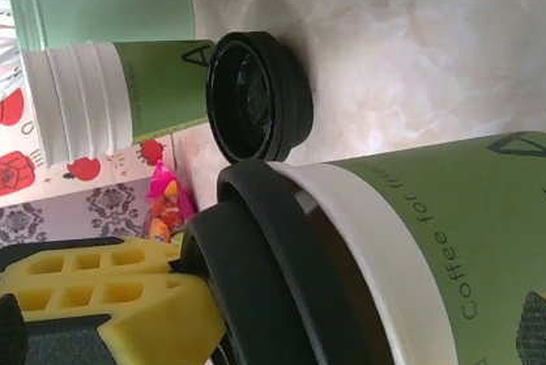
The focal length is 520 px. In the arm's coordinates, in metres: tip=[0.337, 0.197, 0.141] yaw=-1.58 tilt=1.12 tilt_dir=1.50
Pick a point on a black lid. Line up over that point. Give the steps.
Black lid: at (246, 98)
Where the gripper would land: (372, 283)
Error right in the picture: about -0.250 m
Error up in the picture: about -0.053 m (as if seen from straight overhead; perspective puts the point's pixel above the landing spot)
Picture right, in the arm's axes = (cos(yaw), sin(yaw)) = (cos(-1.58), sin(-1.58)) = (-0.009, -1.000)
Picture up, in the arm's axes = (-sin(yaw), cos(yaw)) = (1.000, -0.009)
Move = error right * picture right + error up * picture up = -0.250 * (-0.009, -1.000) + (-0.053) * (1.000, -0.009) = (-0.051, 0.250) m
New position = tip + move = (0.337, 0.197) + (-0.051, 0.250) = (0.286, 0.447) m
Length of the move = sqrt((-0.051)^2 + 0.250^2) = 0.255 m
Lined up before moving (within 0.02 m)? 0.255 >= 0.02, so no
